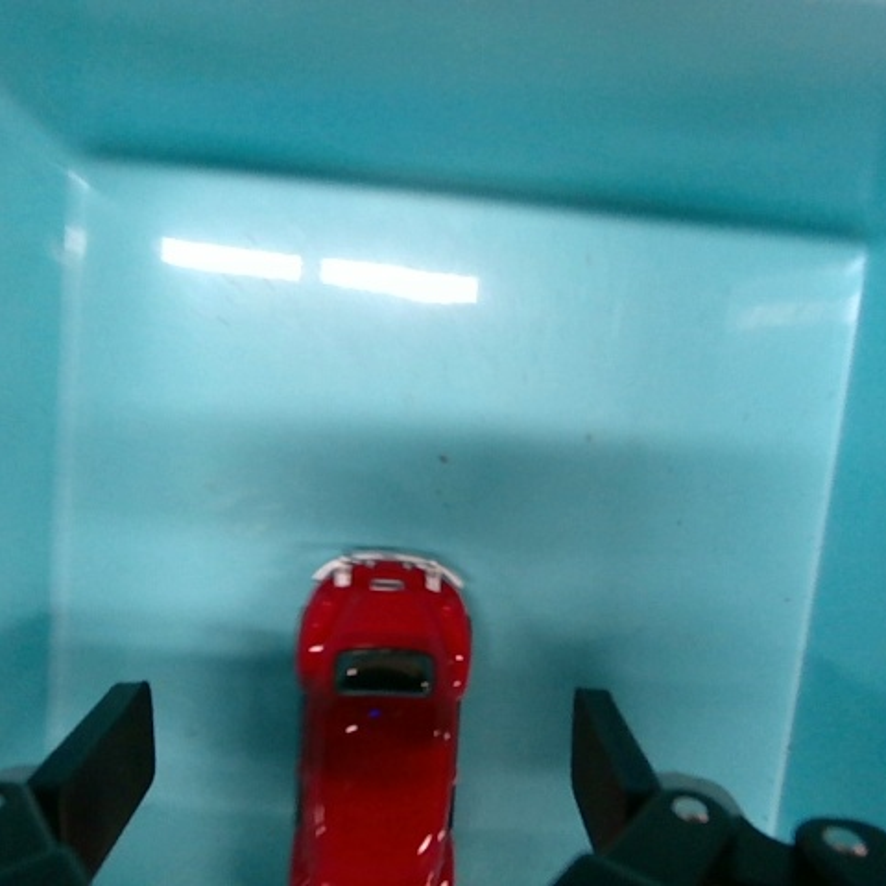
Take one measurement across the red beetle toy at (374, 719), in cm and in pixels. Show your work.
Physical span: about 3.9 cm
Edges: (303, 718), (458, 722)
Span in pixels = sqrt((458 - 303)^2 + (722 - 718)^2) = 155 px
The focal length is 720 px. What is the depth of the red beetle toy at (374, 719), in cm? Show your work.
Depth = focal length * physical span / span in pixels = 720 * 3.9 / 155 = 18.1 cm
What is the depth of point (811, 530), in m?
0.207
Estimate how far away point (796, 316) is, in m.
0.199
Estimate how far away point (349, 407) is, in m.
0.198
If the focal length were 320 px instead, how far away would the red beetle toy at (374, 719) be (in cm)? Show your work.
Depth = focal length * physical span / span in pixels = 320 * 3.9 / 155 = 8.1 cm
